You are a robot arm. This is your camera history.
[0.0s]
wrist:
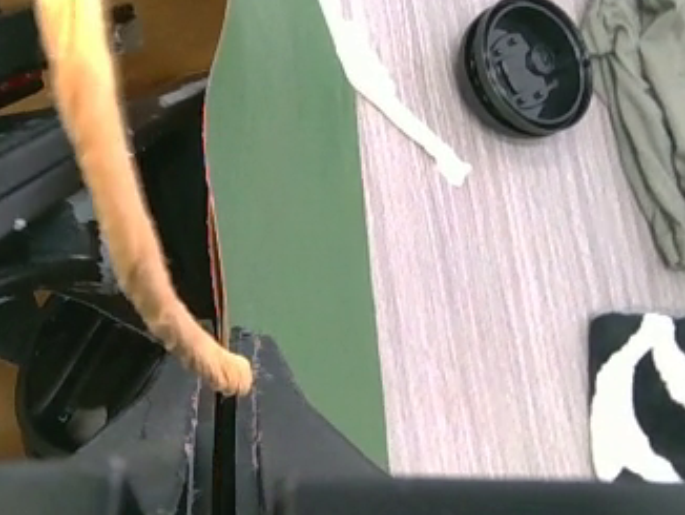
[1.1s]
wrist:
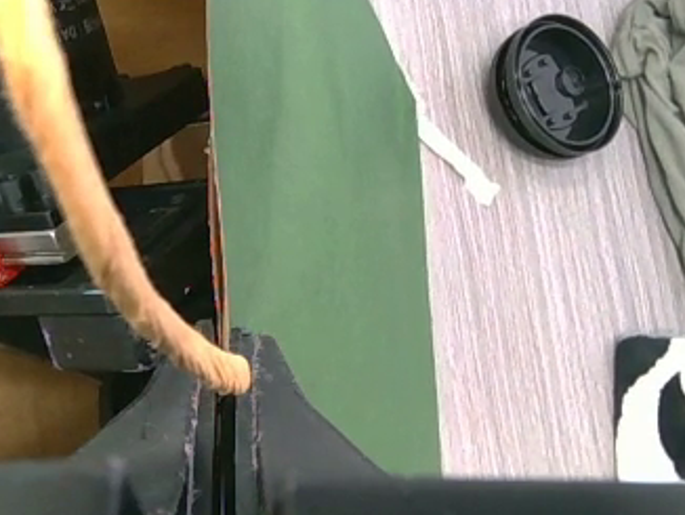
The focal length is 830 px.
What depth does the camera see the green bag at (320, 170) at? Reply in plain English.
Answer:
Looking through the camera, the green bag at (320, 170) is about 0.221 metres away.
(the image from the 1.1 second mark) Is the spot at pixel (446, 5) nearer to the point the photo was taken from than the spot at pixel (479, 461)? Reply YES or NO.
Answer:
NO
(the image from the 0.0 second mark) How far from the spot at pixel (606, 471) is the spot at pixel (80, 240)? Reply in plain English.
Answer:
Measured point to point, the spot at pixel (80, 240) and the spot at pixel (606, 471) are 0.432 metres apart.
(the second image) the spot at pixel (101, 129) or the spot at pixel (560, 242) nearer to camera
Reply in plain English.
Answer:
Out of the spot at pixel (101, 129) and the spot at pixel (560, 242), closest to the camera is the spot at pixel (101, 129).
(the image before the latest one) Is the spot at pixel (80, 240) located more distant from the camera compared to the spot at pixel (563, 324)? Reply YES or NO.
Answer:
NO
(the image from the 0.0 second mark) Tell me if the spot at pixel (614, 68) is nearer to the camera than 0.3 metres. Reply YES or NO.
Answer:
NO
